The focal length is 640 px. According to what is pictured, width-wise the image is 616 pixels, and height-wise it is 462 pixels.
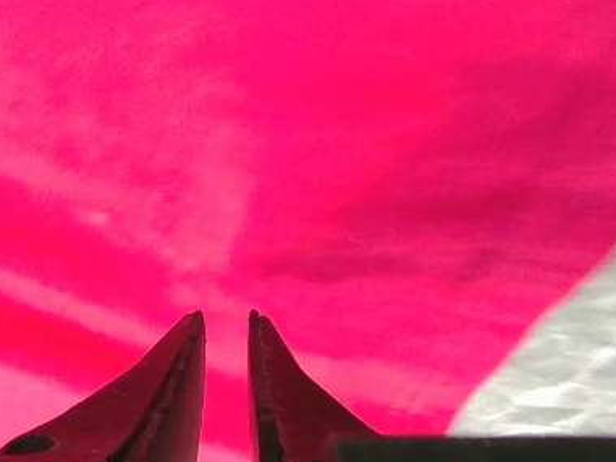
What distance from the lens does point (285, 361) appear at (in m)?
0.112

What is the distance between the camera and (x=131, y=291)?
17.3 cm

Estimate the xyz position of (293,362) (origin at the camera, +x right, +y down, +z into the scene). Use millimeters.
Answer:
(-3, 23, 111)

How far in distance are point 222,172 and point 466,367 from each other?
9.9cm

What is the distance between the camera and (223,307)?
6.91 inches

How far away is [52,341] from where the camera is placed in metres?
0.195

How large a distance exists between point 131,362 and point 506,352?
113 mm

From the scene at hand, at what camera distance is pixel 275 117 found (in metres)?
0.125

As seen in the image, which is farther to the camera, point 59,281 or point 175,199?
point 59,281

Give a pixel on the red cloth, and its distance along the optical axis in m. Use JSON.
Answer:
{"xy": [251, 76], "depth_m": 0.119}

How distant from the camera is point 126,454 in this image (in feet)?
0.228

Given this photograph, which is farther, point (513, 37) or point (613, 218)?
point (613, 218)

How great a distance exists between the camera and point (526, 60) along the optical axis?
4.48 inches

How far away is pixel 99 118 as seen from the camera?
0.128m

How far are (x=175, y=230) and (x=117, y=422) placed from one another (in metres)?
0.076

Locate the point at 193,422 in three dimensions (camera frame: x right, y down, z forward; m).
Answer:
(-0.023, 0.038, 0.122)

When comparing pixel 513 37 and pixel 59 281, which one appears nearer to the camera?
pixel 513 37

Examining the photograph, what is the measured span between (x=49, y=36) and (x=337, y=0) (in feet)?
0.173
